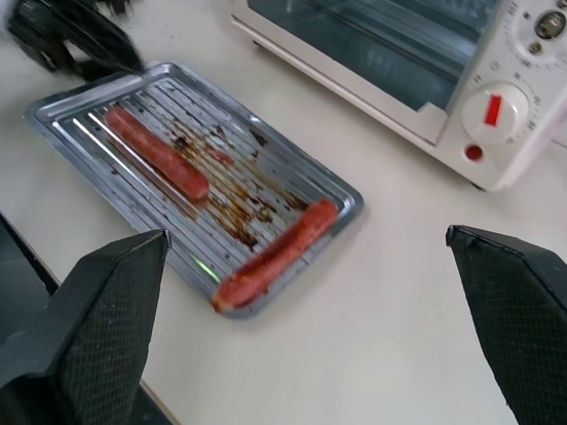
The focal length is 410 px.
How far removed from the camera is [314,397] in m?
0.226

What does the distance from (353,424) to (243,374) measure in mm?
66

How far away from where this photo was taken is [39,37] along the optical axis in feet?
0.949

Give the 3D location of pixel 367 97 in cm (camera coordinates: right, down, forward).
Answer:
(7.2, -9.9, 34.3)

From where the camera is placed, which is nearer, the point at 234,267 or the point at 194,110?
the point at 234,267

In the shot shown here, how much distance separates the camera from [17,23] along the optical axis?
0.281 metres

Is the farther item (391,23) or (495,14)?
(391,23)

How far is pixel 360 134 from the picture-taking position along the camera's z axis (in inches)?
15.23

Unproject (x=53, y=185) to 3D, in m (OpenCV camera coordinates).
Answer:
(-0.170, -0.020, 0.303)

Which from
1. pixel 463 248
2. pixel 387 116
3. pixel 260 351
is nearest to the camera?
pixel 463 248

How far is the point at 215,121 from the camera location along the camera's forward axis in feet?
1.189

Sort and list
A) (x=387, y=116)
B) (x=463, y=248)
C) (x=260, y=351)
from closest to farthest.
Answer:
1. (x=463, y=248)
2. (x=260, y=351)
3. (x=387, y=116)

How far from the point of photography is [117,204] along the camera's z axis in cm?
28.7

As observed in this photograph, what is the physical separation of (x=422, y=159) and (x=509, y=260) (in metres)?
0.312

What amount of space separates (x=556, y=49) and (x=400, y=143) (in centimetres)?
15.9

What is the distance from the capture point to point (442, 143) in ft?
1.041

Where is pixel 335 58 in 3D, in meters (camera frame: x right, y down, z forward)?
(0.046, -0.136, 0.354)

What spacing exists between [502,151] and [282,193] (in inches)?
6.50

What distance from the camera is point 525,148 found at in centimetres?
27.8

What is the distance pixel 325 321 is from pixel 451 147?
0.171 meters

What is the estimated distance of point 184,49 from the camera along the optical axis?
44.4cm

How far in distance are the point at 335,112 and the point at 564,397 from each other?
36.9 cm

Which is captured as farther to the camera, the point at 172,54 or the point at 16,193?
the point at 172,54
